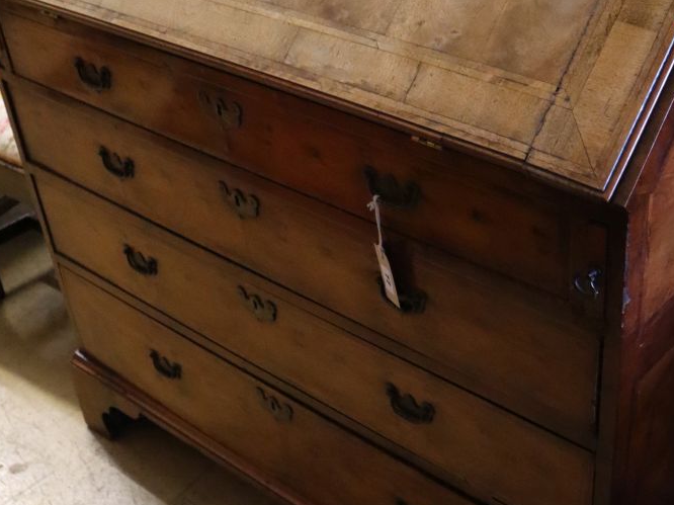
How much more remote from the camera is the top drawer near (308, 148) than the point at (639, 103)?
0.3 m

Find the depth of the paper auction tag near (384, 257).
1.7 m

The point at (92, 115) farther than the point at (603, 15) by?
0.5 m

